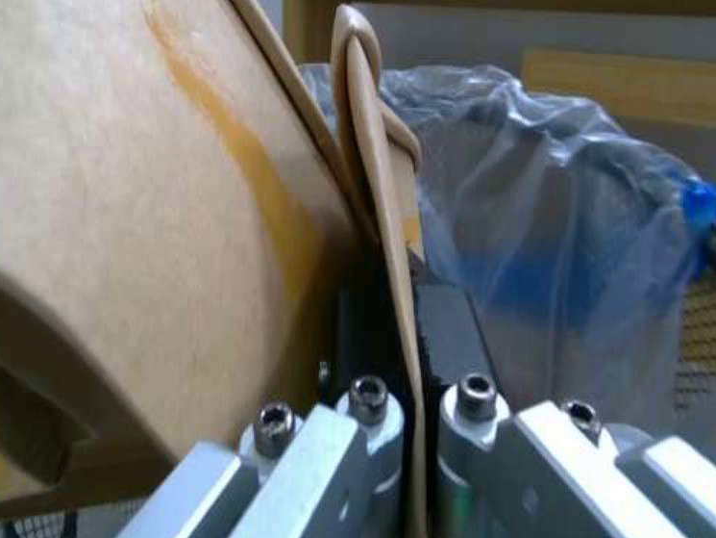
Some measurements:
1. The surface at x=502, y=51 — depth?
5.1 ft
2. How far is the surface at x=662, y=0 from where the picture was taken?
4.2 ft
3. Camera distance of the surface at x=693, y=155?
4.6 ft
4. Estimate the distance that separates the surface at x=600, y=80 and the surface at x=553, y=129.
3.6 ft
